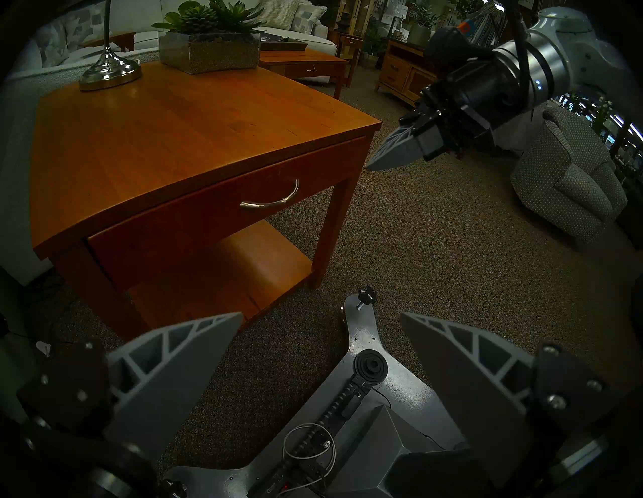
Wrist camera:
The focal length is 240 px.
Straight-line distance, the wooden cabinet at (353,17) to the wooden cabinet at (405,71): 1434 millimetres.
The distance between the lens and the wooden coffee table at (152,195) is 223 millimetres.
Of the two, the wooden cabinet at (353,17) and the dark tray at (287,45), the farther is the wooden cabinet.
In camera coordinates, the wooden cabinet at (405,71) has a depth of 2610 millimetres.
